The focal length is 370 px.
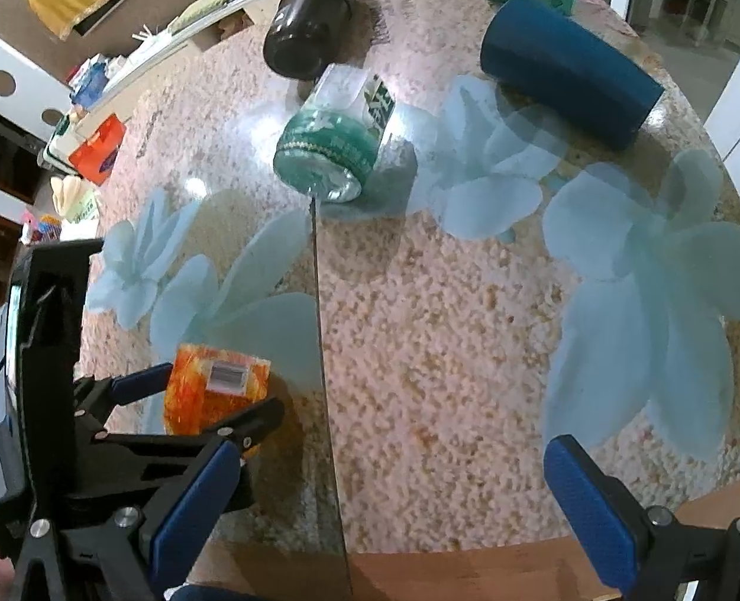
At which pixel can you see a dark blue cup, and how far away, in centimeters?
(568, 71), 16.6 centimeters

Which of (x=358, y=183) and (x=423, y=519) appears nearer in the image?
(x=423, y=519)

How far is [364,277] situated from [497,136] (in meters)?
0.14

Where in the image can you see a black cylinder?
(310, 10)

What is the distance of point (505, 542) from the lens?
16.1cm

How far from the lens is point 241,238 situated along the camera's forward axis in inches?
10.63

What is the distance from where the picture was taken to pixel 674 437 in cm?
14.3

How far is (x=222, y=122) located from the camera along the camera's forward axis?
0.33 meters

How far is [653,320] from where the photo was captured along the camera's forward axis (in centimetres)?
16.5

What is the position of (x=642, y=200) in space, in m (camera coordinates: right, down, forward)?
(0.175, -0.070, 0.182)

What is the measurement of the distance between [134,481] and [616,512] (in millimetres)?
151

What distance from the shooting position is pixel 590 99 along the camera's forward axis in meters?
0.17

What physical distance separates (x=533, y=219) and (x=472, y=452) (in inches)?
5.62

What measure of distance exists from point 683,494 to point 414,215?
0.25 m

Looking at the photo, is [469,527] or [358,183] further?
[358,183]

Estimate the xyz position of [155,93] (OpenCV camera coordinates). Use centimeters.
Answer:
(-33.4, -32.6, 42.2)

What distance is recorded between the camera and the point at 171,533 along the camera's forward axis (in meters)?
0.06

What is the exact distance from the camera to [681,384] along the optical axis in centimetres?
15.0
